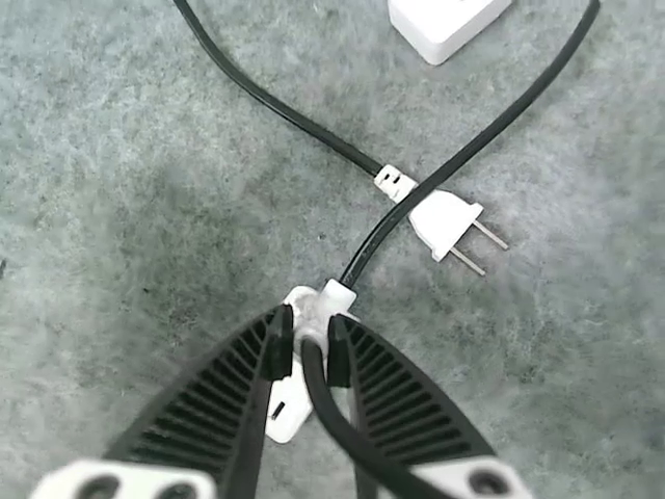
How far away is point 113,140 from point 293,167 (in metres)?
0.081

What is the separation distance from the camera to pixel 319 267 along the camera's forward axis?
183 mm

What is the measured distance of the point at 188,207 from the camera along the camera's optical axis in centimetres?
19.3

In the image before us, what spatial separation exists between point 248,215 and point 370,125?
0.200 feet

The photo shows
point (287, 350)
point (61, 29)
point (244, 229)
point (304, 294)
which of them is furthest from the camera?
point (61, 29)

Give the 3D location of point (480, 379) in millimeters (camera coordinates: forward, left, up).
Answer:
(170, -50, -47)

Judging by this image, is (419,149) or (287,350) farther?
(419,149)

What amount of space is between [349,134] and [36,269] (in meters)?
0.144

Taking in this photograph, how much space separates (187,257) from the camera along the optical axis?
0.626ft

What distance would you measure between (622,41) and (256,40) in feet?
0.475

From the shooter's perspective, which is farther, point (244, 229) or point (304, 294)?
point (244, 229)

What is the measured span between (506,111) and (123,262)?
0.163 meters

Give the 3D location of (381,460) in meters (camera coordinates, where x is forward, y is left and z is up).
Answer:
(0.080, -0.007, -0.036)

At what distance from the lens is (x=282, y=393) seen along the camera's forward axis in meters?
0.154

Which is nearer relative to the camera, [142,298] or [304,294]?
[304,294]

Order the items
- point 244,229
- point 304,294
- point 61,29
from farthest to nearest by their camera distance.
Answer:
1. point 61,29
2. point 244,229
3. point 304,294

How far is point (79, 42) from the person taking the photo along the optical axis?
211 millimetres

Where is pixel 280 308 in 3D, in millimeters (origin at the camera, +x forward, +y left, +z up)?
(127, 17, -16)

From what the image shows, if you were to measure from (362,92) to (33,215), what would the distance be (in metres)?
0.150

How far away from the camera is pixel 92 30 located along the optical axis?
21.0 centimetres

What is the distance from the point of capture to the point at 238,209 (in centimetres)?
19.0

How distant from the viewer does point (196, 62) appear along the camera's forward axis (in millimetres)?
201

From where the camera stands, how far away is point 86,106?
0.676 feet
